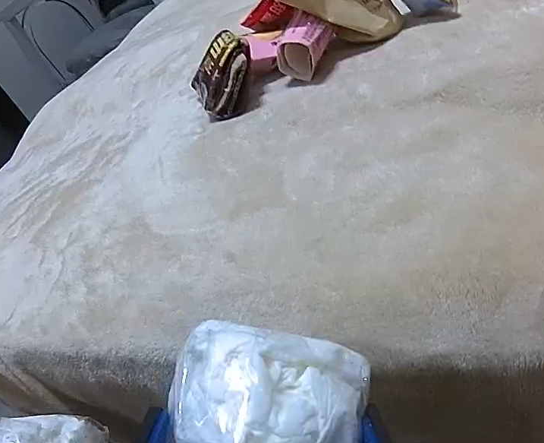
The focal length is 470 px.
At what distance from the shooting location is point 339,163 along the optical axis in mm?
239

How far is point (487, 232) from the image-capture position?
17.6cm

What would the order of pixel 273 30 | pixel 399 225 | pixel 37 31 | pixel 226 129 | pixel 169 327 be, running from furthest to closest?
pixel 37 31 > pixel 273 30 > pixel 226 129 > pixel 169 327 > pixel 399 225

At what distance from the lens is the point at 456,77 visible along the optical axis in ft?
0.809

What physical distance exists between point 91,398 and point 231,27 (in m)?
0.364

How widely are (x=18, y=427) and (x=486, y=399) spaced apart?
180mm

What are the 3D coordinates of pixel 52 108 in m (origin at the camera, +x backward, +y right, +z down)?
(-0.567, -0.289, -0.162)

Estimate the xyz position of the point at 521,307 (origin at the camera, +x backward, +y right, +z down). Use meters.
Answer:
(-0.156, 0.095, 0.029)

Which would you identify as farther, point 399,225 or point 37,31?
point 37,31

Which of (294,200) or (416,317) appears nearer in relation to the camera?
(416,317)

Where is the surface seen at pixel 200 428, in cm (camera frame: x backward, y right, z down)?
(-9.1, -1.5, 4.3)

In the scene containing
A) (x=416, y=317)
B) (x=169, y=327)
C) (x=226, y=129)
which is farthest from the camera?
(x=226, y=129)

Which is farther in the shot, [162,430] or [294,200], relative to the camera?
[294,200]

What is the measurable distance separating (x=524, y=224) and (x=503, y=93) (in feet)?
0.296

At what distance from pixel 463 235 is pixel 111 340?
18.3 centimetres

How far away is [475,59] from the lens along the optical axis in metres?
0.251

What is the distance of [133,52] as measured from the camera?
1.775 feet

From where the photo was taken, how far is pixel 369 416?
101 millimetres

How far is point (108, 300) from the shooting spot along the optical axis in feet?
0.807

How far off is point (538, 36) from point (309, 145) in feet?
0.539

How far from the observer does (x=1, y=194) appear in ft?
1.442

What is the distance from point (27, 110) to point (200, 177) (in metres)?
1.797

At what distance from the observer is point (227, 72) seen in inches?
12.15
